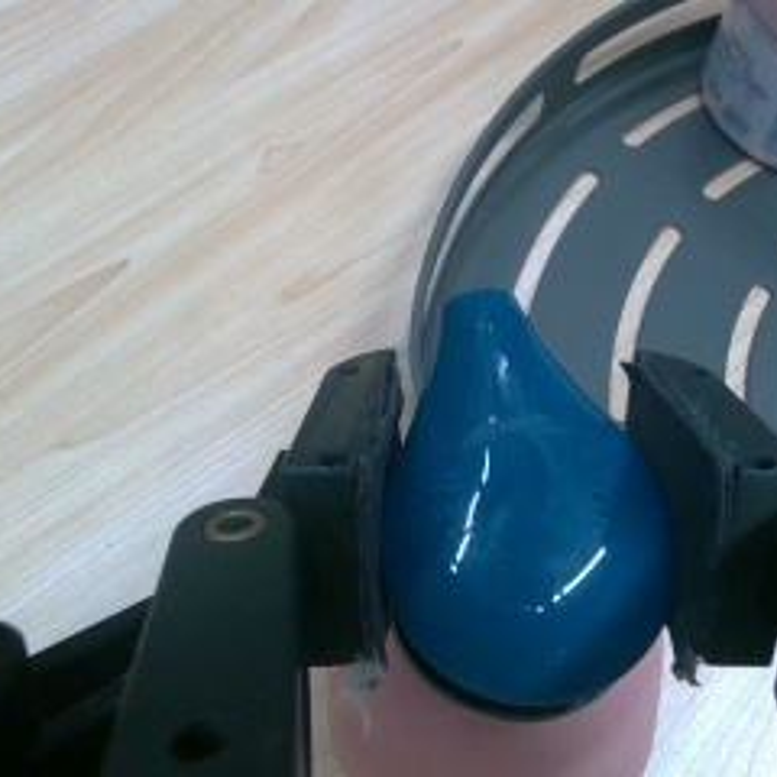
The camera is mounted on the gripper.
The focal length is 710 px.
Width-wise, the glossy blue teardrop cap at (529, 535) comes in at 1.5 inches.
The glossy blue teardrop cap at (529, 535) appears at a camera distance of 3.4 inches.
